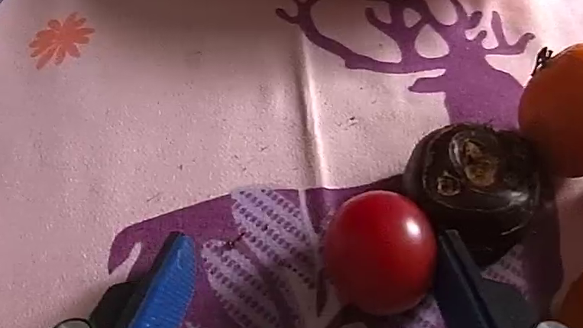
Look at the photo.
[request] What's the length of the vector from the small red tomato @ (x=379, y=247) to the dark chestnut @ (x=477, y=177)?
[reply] Close to 4 centimeters.
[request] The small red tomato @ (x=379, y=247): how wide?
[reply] That'd be about 3 centimeters.
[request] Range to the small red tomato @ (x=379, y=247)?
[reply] Roughly 10 centimeters.
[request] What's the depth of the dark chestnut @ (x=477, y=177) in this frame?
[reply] Somewhere near 12 centimeters.
